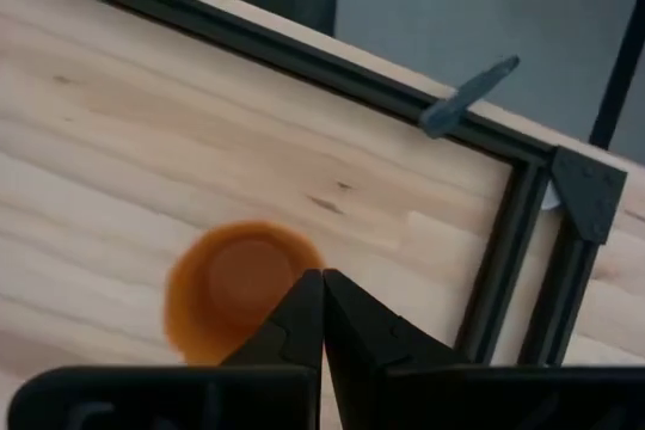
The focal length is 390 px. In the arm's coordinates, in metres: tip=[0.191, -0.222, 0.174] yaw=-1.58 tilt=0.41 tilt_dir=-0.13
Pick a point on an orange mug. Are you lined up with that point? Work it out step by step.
Orange mug: pixel (235, 274)
Where the gripper would land: (290, 254)
Offset right in the picture ≈ -0.040 m
Offset up in the picture ≈ -0.014 m
Picture right, in the arm's axes = (cos(yaw), sin(yaw)) = (cos(-1.58), sin(-1.58)) = (-0.009, -1.000)
Picture up, in the arm's axes = (-sin(yaw), cos(yaw)) = (1.000, -0.009)
Move = offset right * picture right + offset up * picture up = -0.040 * (-0.009, -1.000) + (-0.014) * (1.000, -0.009) = (-0.014, 0.040) m
Target = tip + move = (0.191, -0.222) + (-0.014, 0.040) = (0.177, -0.182) m
Length of the move = sqrt((-0.014)^2 + 0.040^2) = 0.042 m
Lined up (within 0.02 m)? 0.042 >= 0.02, so no
